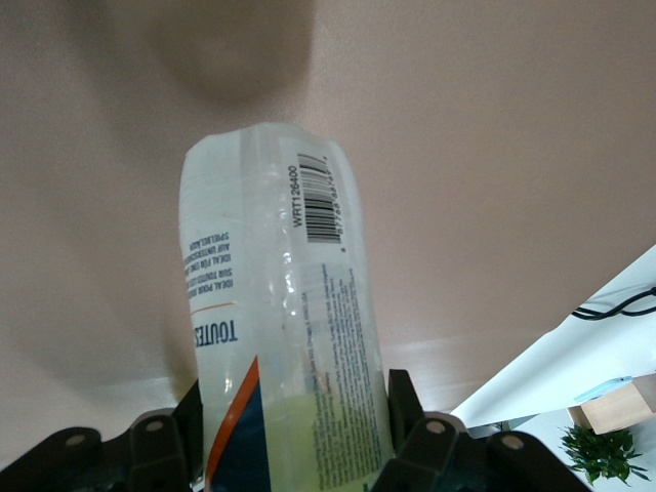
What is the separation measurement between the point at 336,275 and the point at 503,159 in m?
0.196

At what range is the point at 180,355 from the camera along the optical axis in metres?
0.409

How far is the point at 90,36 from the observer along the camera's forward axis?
0.163m

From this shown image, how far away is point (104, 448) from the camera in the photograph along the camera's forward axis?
10.8 cm

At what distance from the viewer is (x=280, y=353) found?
119 millimetres

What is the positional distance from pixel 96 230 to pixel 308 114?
15.2 centimetres

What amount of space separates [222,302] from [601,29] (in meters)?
0.236

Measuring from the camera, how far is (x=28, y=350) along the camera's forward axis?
1.127 feet

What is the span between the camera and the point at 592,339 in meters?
0.699

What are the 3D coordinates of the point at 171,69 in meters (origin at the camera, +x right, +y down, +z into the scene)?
(-0.073, -0.083, 0.180)

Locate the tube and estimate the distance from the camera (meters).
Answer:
[281,328], 0.120 meters

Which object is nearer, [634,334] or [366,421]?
[366,421]

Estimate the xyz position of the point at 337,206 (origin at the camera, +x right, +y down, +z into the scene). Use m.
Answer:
(0.002, -0.015, 0.139)

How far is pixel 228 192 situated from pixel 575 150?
0.261 meters

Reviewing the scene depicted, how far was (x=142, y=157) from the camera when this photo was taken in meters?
0.214

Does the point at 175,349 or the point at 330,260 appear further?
the point at 175,349

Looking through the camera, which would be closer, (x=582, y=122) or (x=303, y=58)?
(x=303, y=58)

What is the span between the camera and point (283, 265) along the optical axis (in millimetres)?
123
